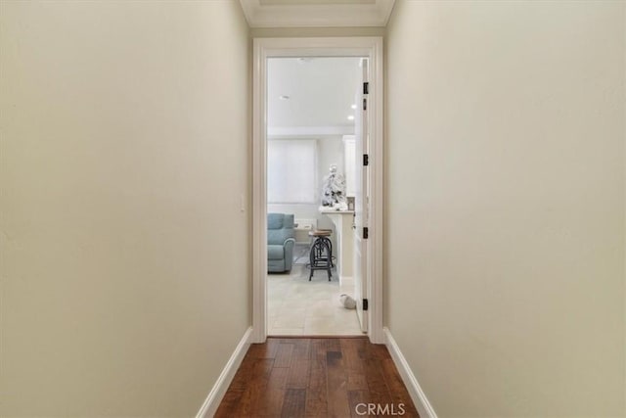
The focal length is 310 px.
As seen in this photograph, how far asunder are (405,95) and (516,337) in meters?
1.49

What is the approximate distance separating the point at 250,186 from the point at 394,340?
5.05 feet

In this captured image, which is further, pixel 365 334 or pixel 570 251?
pixel 365 334

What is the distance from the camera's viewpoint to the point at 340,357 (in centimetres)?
221

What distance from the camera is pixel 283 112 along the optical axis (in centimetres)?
532

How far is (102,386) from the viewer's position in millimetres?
812

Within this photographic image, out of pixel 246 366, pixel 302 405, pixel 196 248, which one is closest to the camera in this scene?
pixel 196 248

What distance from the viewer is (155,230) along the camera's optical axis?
41.3 inches

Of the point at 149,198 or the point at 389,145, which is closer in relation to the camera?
the point at 149,198

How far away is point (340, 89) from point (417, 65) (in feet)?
8.75

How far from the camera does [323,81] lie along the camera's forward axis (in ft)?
12.8

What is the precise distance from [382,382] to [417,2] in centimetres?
218

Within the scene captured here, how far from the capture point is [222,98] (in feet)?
5.80

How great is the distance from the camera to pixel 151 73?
1.02 meters

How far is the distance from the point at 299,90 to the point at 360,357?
3390 millimetres

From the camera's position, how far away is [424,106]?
5.08ft

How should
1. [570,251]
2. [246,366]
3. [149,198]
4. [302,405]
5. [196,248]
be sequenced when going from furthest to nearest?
1. [246,366]
2. [302,405]
3. [196,248]
4. [149,198]
5. [570,251]

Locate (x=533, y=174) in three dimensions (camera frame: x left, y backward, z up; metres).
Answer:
(-0.54, -0.76, 0.08)

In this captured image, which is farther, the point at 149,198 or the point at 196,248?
the point at 196,248

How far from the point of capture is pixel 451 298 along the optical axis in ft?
4.09

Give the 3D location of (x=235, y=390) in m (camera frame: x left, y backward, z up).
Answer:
(0.46, -1.83, -1.07)

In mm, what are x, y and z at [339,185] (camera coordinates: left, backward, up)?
(-494, -5691, 431)

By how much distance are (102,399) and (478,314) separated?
44.7 inches
